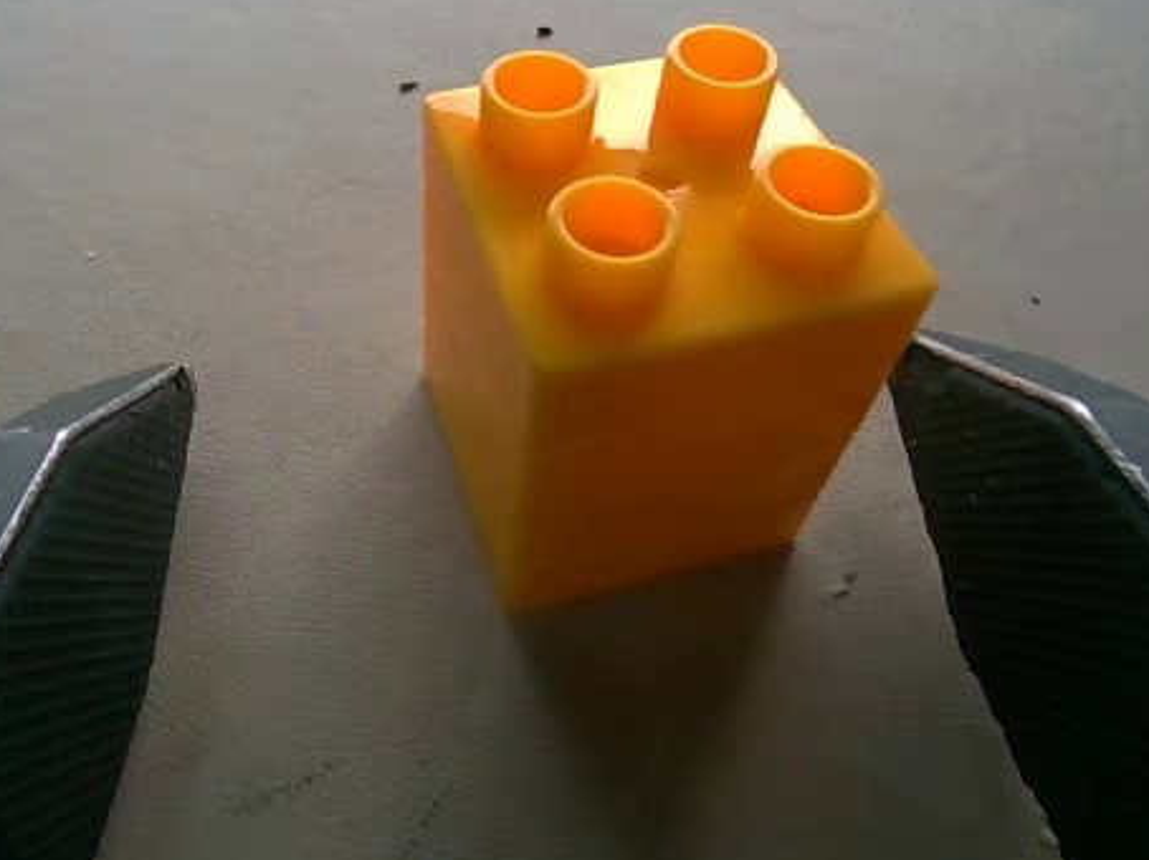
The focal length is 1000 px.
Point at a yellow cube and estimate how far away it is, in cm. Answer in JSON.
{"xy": [674, 287], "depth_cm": 7.4}
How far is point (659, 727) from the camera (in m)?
0.088
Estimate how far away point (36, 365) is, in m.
0.110
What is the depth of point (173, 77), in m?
0.146
